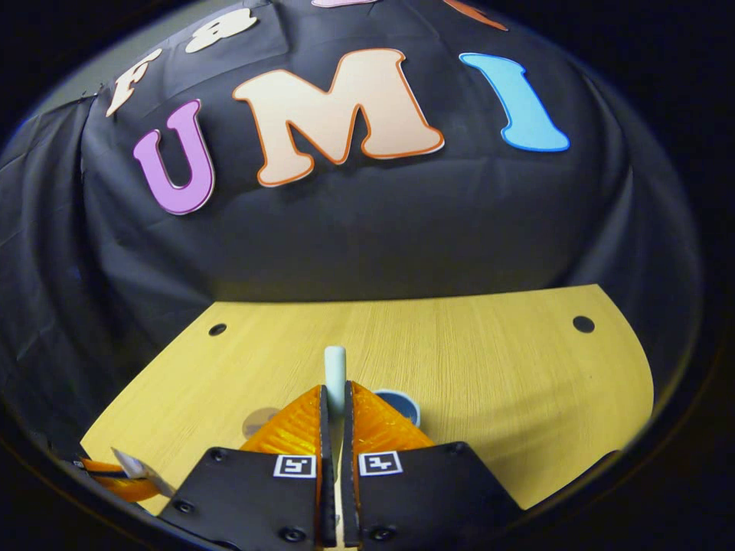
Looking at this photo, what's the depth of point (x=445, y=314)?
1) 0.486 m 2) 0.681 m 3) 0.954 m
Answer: 1) 0.486 m
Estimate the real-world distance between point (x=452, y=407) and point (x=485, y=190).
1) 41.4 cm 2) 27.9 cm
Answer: 1) 41.4 cm
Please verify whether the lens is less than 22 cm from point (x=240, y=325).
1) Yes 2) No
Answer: 2) No
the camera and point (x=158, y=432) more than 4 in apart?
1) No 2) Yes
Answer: 2) Yes
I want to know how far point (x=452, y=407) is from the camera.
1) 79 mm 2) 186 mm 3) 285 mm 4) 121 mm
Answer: 3) 285 mm
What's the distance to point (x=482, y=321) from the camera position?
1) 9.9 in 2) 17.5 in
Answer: 2) 17.5 in
